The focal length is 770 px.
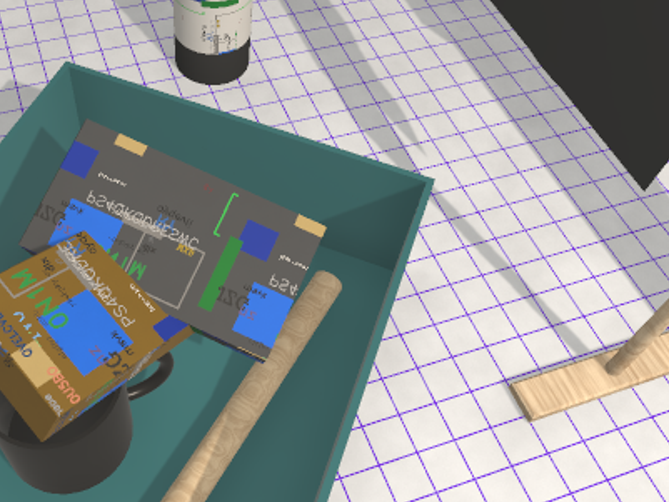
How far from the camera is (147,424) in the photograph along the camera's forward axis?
21.51 inches

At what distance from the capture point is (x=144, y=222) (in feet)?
1.57

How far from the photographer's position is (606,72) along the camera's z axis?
1.716 feet

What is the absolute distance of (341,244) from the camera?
648 millimetres

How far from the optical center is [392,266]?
2.131 ft

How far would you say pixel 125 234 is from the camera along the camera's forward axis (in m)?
0.48

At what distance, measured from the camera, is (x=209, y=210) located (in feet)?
1.60
